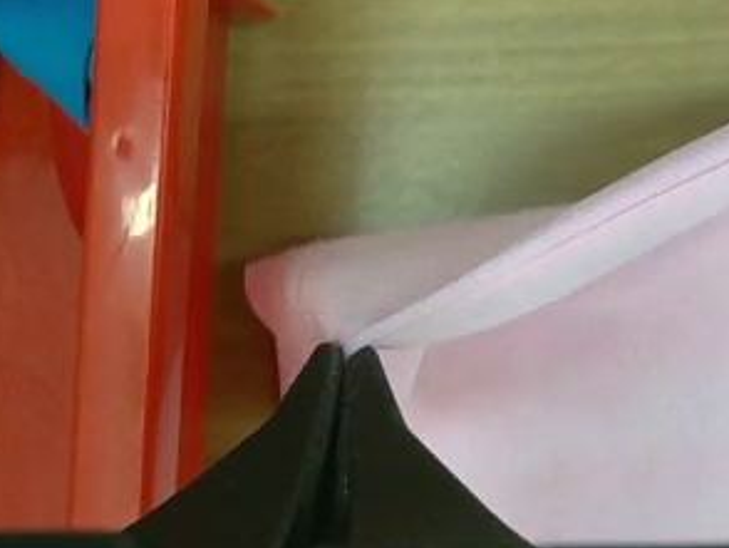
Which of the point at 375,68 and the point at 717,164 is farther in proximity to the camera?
the point at 375,68

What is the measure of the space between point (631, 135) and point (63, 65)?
116 millimetres

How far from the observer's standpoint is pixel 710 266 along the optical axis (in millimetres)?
199

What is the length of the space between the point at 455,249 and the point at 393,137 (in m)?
0.036

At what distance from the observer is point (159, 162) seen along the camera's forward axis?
14.4cm

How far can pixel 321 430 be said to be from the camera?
0.108 meters

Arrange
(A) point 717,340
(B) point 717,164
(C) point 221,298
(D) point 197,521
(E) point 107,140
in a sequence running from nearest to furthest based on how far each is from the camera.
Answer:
(D) point 197,521, (E) point 107,140, (B) point 717,164, (A) point 717,340, (C) point 221,298

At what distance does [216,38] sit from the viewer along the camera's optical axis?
8.10 inches

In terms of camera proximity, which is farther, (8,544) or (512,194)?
(512,194)

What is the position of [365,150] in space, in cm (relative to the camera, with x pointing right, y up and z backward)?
(0.0, 2.8, -21.8)

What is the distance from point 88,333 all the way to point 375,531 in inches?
3.17

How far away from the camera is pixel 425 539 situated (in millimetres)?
78

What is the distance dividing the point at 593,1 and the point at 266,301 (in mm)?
96

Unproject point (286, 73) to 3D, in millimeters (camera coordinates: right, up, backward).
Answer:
(-18, 46, -220)

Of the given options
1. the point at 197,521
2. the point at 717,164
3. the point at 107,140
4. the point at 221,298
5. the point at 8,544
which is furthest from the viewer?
the point at 221,298

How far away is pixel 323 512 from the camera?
0.092 meters

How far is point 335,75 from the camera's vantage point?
0.218 meters

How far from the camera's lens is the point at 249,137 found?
223mm

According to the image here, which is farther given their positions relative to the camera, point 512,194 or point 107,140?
point 512,194

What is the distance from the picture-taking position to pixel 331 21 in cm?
21.7

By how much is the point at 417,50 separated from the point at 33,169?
9.4cm

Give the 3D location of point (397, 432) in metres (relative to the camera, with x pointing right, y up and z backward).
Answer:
(0.004, -0.017, -0.106)
